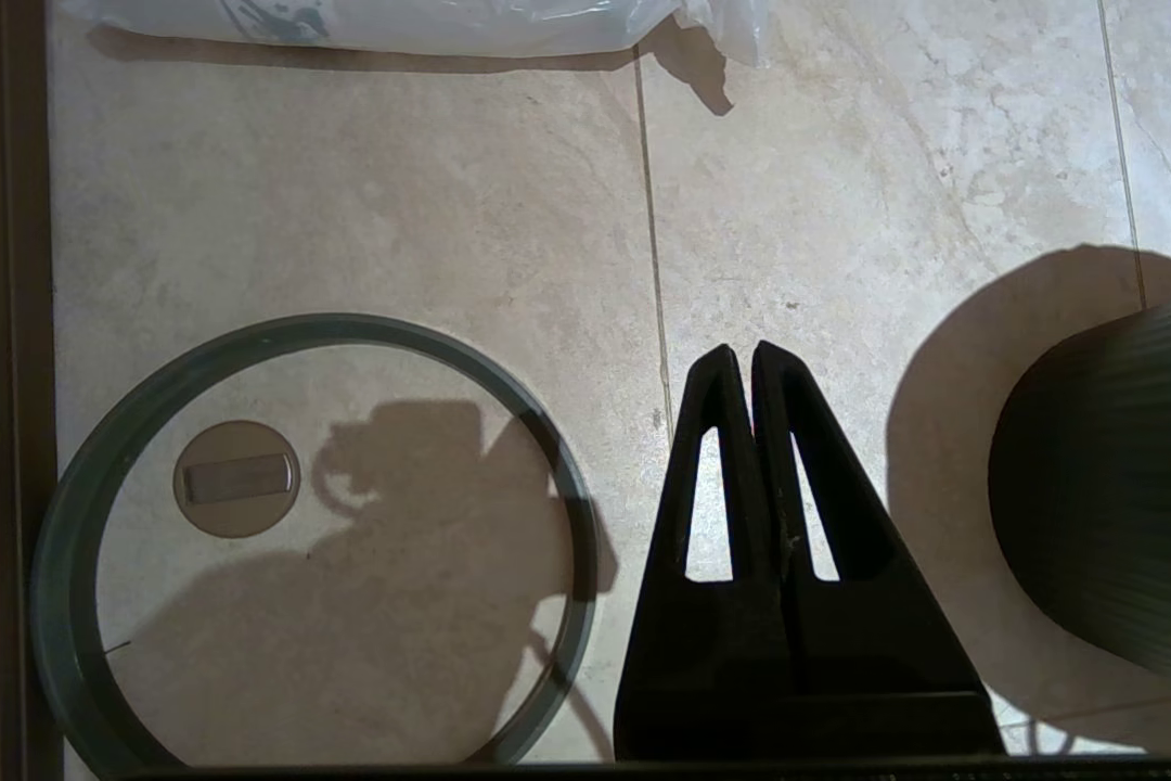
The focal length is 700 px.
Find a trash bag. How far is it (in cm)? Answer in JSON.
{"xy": [574, 34], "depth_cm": 36.3}
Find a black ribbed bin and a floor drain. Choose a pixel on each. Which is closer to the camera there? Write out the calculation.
Black ribbed bin: pixel (1142, 432), depth ~ 31.2 cm
Floor drain: pixel (235, 481), depth ~ 34.9 cm
Compare the depths: 31.2 < 34.9
Answer: black ribbed bin
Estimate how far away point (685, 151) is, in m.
0.40
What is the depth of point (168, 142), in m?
0.36
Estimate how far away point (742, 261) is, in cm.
40.0
